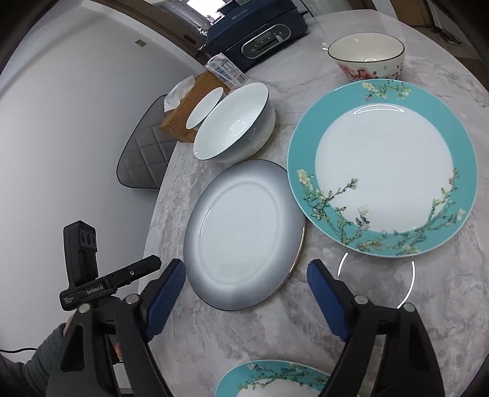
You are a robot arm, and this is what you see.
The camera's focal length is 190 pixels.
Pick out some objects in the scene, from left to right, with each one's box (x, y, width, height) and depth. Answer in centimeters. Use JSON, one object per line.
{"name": "gray quilted chair", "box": [117, 95, 60, 94], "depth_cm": 74.9}
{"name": "wooden tissue box", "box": [159, 71, 71, 72], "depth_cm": 41.1}
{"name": "gray oval plate", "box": [183, 160, 122, 151], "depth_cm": 24.0}
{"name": "white bowl", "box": [186, 87, 40, 43], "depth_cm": 38.5}
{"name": "white bowl", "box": [193, 83, 83, 82], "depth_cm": 33.5}
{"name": "small white box", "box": [205, 53, 43, 37], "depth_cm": 36.5}

